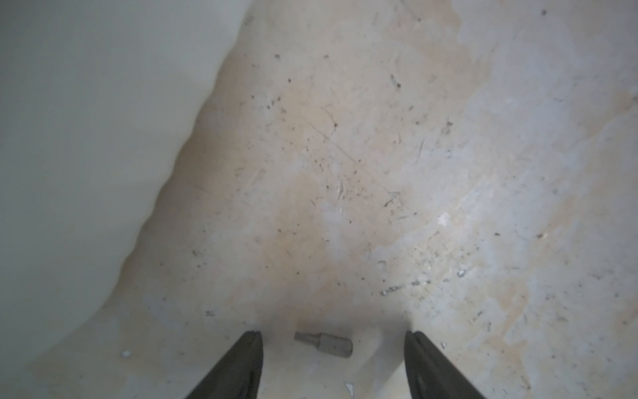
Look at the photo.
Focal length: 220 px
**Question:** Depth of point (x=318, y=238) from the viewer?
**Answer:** about 8.6 cm

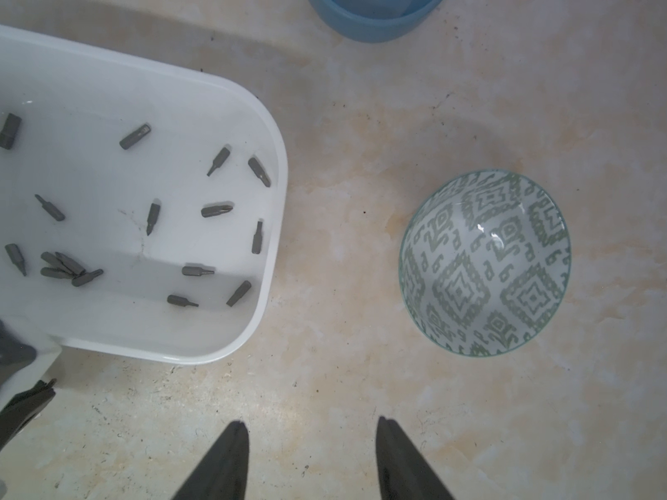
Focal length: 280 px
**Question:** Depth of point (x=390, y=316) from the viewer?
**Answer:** about 25.1 cm

